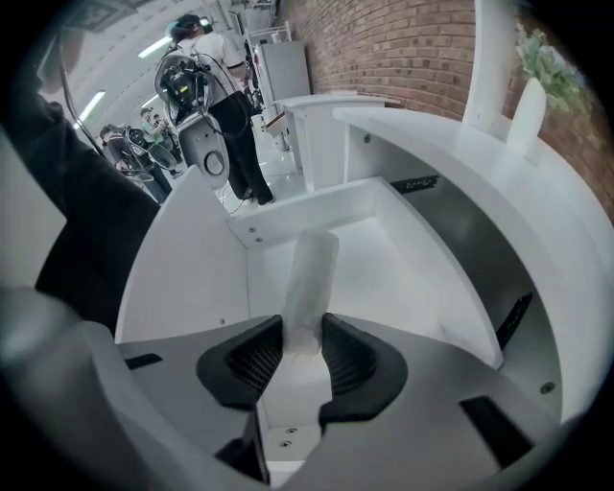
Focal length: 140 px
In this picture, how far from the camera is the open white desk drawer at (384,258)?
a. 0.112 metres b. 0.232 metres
b
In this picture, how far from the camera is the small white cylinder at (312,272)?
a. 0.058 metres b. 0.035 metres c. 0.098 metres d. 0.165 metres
c
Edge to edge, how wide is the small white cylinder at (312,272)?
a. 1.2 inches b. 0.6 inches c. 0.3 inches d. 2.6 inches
a
